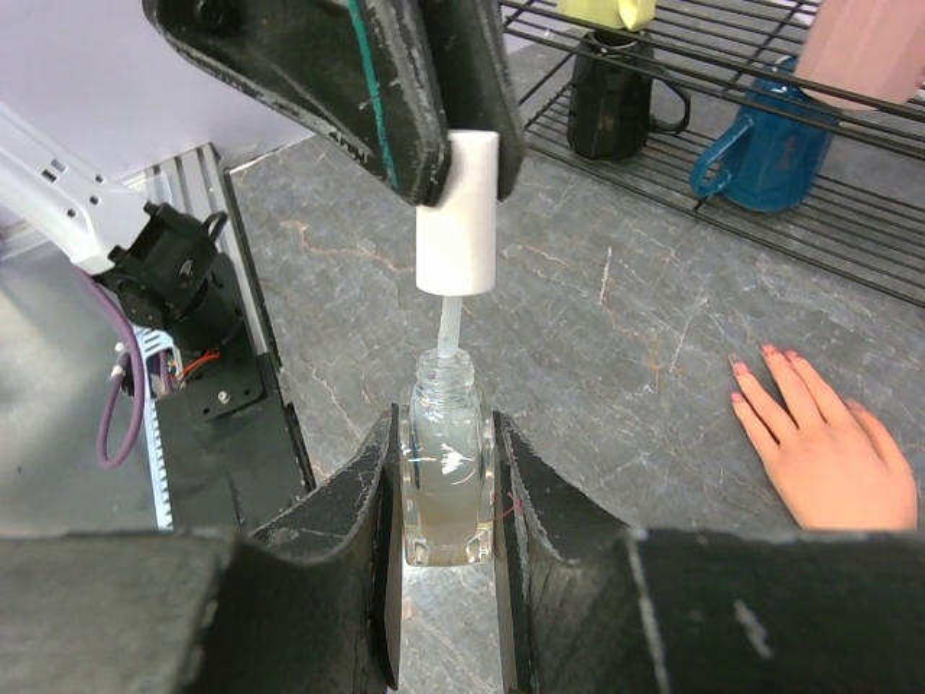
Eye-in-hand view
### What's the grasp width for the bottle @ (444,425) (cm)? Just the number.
2.0

